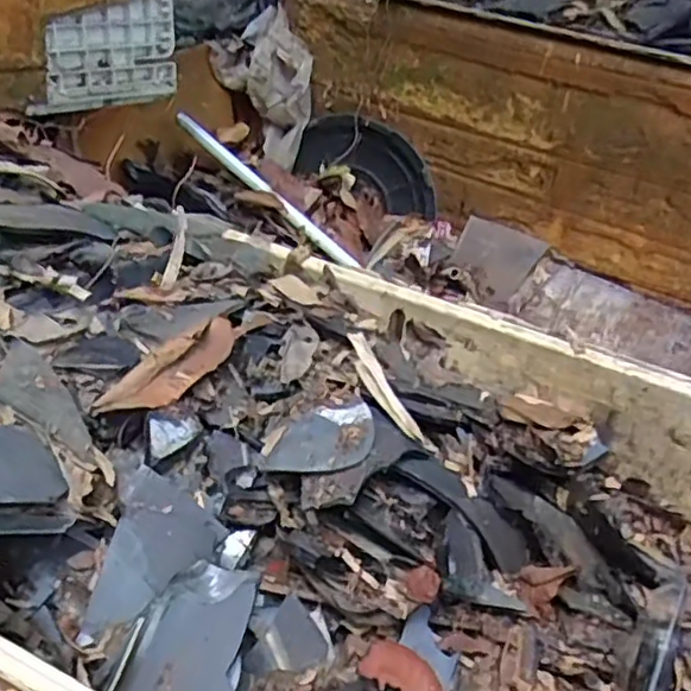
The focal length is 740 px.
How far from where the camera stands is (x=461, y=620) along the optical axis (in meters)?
0.60

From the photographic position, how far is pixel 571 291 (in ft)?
4.62

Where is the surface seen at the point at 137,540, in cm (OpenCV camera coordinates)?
(-14.6, 13.7, 51.4)

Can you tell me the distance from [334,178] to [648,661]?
3.568ft

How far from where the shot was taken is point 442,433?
2.348 feet

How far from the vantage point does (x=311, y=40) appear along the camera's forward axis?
145.7 cm

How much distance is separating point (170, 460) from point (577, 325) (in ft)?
3.27

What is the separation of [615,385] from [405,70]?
35.53 inches

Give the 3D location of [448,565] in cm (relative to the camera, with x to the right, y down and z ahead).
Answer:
(8.1, 17.4, 58.9)

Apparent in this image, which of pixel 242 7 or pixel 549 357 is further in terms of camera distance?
pixel 242 7

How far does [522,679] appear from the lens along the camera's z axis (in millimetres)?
577

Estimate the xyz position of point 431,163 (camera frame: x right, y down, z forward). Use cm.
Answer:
(16.5, -35.1, 144.7)

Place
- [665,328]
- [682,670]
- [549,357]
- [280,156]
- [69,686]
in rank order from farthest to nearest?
[280,156]
[665,328]
[549,357]
[682,670]
[69,686]

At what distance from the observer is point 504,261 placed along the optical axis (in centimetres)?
146.5

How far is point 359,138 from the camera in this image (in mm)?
1477

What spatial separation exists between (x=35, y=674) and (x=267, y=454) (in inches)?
11.03

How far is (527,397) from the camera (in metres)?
0.73

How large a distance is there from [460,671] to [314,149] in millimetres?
1158

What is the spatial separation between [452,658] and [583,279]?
97.2cm

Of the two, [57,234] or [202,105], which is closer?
[57,234]

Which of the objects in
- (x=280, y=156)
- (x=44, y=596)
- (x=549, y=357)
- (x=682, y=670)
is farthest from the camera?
(x=280, y=156)

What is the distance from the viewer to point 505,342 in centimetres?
72.6
